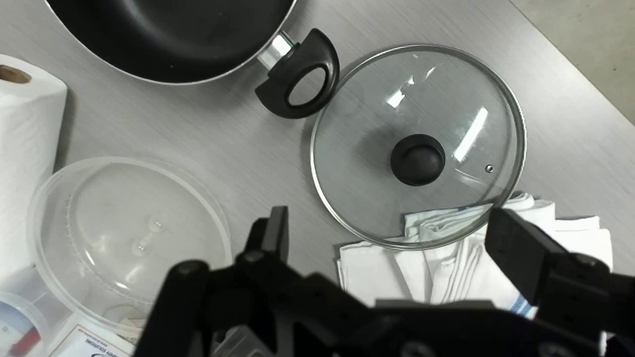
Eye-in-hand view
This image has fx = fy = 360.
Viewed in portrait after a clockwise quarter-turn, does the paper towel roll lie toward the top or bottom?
top
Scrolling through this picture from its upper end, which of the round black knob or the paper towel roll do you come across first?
the paper towel roll
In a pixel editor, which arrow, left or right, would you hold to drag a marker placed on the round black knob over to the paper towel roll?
left
